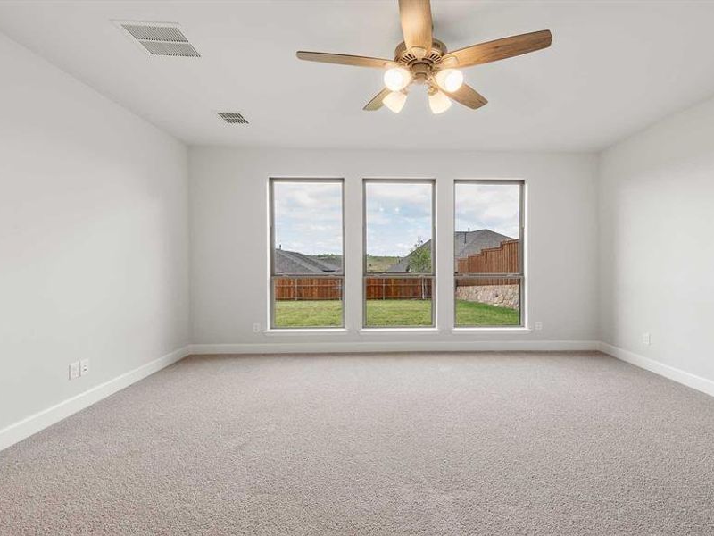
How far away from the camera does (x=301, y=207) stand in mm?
4873

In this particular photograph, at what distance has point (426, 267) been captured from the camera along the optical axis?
479 cm

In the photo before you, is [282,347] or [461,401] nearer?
[461,401]

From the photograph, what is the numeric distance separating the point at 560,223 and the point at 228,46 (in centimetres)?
407

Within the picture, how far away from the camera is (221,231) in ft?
15.4

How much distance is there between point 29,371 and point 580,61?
4.36 m

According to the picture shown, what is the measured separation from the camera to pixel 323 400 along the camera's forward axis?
306cm

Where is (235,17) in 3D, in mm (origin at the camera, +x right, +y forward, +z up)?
(-698, 2220, 1464)

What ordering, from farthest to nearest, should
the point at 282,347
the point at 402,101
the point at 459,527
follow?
the point at 282,347 > the point at 402,101 > the point at 459,527

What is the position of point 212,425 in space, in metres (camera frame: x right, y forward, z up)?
(-0.99, 2.68, -1.11)

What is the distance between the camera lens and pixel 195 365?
422 cm

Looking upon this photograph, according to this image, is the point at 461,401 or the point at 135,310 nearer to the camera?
the point at 461,401

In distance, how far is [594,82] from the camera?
8.85ft

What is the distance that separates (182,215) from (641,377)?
17.4 ft

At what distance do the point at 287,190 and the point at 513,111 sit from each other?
286 cm

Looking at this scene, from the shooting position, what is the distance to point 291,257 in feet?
16.0

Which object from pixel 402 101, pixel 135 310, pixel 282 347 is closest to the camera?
pixel 402 101

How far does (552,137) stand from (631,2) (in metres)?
2.18

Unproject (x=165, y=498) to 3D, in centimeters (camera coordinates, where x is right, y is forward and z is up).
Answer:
(-91, 187, -111)

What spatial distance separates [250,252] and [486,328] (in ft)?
10.3

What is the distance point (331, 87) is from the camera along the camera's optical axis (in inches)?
118

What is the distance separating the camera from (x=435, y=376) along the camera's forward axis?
11.8 ft

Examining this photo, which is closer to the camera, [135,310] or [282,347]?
[135,310]
